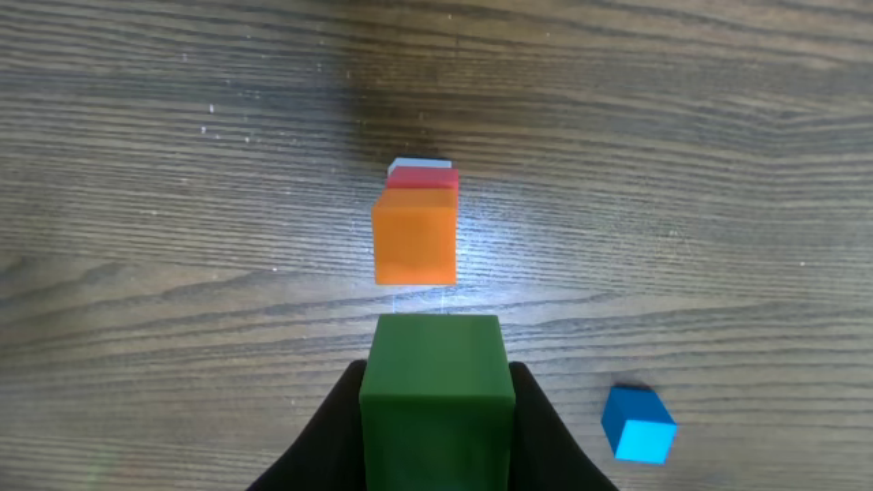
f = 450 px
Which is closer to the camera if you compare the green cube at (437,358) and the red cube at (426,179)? green cube
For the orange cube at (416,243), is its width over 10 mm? yep
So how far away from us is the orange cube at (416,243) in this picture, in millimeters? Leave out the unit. 142
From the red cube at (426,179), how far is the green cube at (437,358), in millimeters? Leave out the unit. 93
